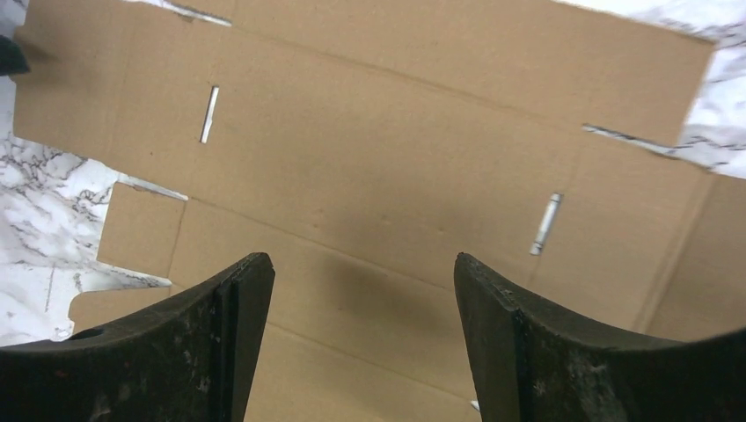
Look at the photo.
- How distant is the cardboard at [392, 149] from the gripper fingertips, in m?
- about 0.06 metres
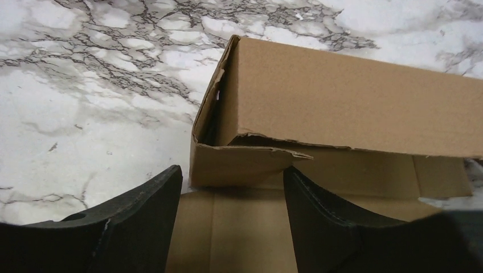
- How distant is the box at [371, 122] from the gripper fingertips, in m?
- about 0.08 metres
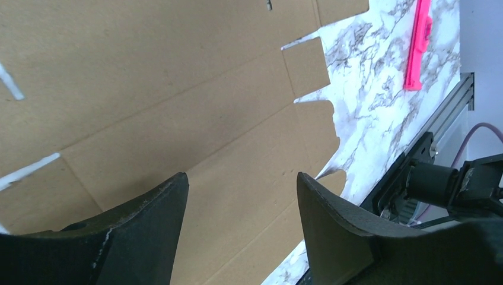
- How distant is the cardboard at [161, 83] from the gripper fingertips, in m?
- about 0.08 metres
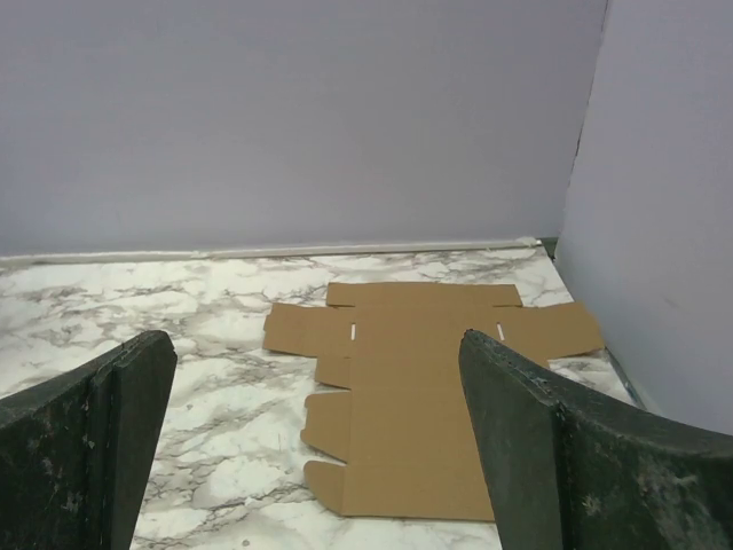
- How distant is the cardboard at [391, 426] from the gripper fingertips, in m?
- about 0.37 metres
